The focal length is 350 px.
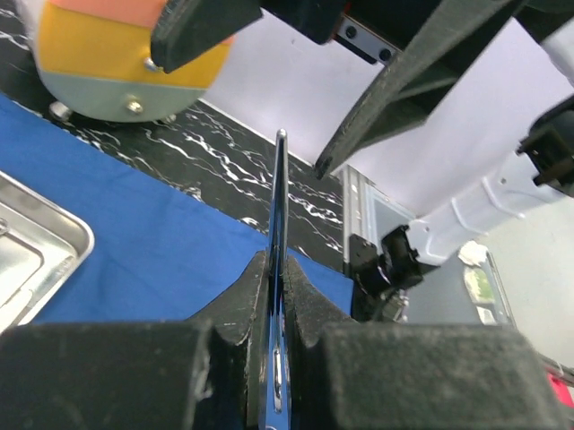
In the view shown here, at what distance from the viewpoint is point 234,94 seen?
700 mm

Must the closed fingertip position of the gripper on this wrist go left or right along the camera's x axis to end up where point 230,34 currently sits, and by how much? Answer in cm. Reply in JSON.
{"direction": "left", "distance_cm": 2.0}

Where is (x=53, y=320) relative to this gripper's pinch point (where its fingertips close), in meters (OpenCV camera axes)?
(-0.222, 0.083, 0.193)

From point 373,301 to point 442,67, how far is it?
1.721 ft

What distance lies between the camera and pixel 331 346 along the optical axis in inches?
1.26

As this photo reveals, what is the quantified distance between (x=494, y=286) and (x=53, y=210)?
990 mm

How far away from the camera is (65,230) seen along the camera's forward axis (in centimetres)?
38.0

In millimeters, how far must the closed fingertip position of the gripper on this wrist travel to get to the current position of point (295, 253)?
438

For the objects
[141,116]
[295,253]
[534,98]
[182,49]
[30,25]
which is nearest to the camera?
[182,49]

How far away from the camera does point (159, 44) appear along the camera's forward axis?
116 mm

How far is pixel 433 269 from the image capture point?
0.538 m

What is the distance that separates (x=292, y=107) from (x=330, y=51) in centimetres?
13.1

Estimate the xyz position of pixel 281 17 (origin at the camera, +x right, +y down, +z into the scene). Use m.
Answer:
(0.000, -0.099, 0.173)

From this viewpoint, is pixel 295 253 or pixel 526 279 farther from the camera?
pixel 526 279

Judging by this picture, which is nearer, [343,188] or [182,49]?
[182,49]

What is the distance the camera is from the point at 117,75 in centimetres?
42.6

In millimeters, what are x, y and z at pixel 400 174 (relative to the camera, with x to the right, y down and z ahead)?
(284, -102, 831)

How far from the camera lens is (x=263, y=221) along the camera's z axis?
1.915ft

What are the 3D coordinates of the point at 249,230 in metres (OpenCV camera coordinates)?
(-0.047, 0.021, 0.542)

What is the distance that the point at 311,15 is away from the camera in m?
0.166

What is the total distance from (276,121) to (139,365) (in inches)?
29.06

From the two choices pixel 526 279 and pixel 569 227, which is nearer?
pixel 569 227

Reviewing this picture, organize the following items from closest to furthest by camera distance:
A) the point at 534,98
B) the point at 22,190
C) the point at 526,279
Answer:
1. the point at 22,190
2. the point at 534,98
3. the point at 526,279

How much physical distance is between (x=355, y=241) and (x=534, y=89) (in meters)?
0.440

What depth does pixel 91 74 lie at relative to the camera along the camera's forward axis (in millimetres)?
409

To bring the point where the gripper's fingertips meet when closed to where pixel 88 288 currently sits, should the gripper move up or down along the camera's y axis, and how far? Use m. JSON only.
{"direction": "down", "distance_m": 0.057}

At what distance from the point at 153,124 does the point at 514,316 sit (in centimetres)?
103.5
